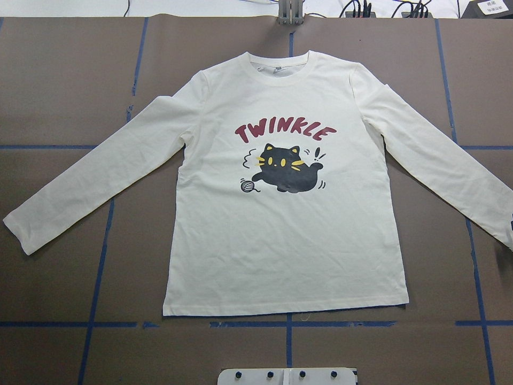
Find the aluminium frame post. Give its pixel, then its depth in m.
(290, 12), 0.990 m
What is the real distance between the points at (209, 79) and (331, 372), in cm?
73.8
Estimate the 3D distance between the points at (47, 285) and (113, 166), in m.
0.288
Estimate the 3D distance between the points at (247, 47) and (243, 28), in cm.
6.6
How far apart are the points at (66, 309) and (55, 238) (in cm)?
15.7
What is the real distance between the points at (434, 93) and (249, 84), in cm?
47.8
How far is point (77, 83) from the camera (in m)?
0.960
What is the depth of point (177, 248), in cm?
80.8
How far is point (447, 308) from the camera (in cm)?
77.2
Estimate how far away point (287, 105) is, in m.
0.936
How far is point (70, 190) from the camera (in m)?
0.854
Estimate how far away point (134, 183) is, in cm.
85.9
